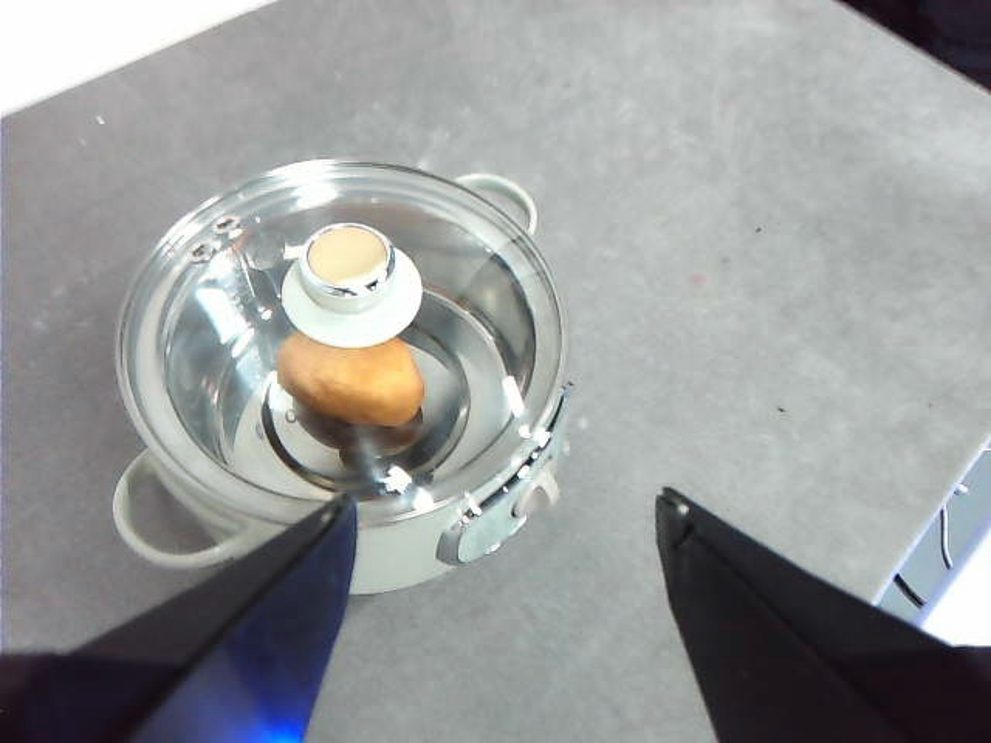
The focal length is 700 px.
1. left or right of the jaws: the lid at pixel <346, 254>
left
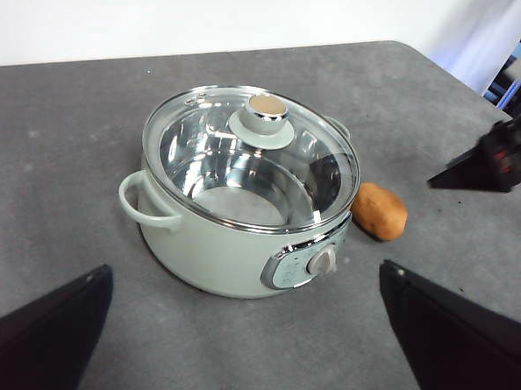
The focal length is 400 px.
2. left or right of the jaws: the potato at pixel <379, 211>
right
